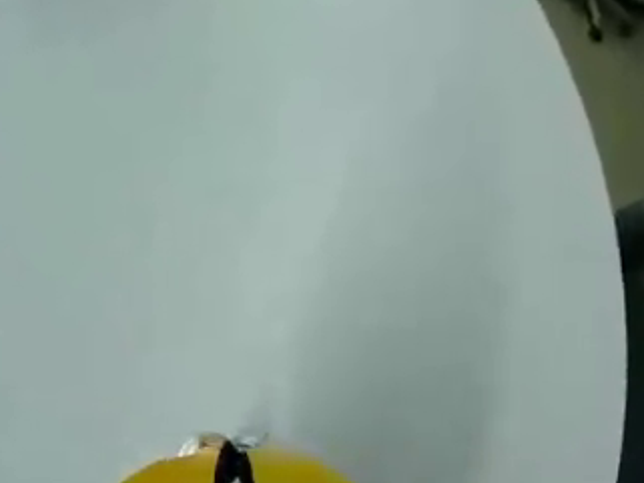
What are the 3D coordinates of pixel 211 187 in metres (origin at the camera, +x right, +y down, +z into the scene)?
(-0.062, -0.031, 0.233)

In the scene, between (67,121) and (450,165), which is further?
(67,121)

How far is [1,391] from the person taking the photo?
0.177 meters

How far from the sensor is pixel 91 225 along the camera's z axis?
223mm

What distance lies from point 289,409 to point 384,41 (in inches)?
10.04

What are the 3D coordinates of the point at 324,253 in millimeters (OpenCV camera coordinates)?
(1, 6, 216)

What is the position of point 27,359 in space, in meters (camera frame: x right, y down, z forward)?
(-0.160, 0.066, 0.186)

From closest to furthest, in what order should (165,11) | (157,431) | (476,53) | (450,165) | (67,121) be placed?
(157,431) → (450,165) → (67,121) → (476,53) → (165,11)

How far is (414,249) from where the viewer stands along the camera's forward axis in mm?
217

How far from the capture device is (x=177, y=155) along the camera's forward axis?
0.244 meters

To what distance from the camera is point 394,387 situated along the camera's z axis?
18.7 centimetres

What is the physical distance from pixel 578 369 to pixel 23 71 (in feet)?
1.563

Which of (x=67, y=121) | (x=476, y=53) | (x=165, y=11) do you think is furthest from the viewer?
(x=165, y=11)

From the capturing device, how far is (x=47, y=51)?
1.004 feet

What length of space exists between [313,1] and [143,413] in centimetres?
32.4

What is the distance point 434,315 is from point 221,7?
0.958 feet

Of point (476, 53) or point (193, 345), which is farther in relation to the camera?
point (476, 53)

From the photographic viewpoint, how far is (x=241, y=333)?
19.7cm

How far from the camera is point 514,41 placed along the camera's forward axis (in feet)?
0.969

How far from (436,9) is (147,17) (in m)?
0.248

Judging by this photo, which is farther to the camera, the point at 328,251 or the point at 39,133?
the point at 39,133

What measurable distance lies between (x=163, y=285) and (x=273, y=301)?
2.31 inches

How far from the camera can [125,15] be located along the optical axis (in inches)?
12.59
